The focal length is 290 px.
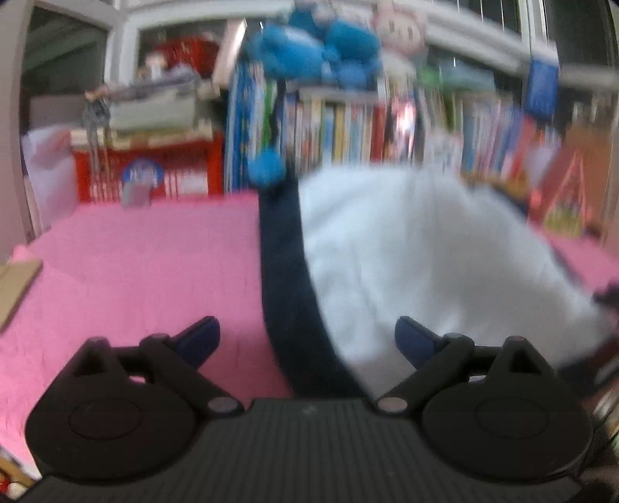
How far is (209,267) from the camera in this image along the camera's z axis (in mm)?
293

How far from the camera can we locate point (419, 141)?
0.62m

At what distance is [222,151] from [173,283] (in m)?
0.36

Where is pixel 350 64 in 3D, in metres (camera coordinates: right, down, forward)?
(0.092, -0.426, 0.557)

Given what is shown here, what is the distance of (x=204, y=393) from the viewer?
0.208 feet

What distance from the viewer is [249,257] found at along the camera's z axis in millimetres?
325

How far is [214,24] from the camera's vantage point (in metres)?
0.57

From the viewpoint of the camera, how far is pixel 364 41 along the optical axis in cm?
51.2

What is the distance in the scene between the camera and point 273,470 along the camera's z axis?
0.132ft

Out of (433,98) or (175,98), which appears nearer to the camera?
(175,98)

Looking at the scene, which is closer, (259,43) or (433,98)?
(259,43)

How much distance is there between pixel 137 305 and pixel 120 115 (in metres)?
0.45

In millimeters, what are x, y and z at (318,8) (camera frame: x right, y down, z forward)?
(17, -524, 463)

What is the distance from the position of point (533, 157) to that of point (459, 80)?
12.37 inches

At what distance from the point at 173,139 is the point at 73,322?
37.0 cm

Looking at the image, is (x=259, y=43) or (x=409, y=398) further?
(x=259, y=43)

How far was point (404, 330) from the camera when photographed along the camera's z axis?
4.81 inches
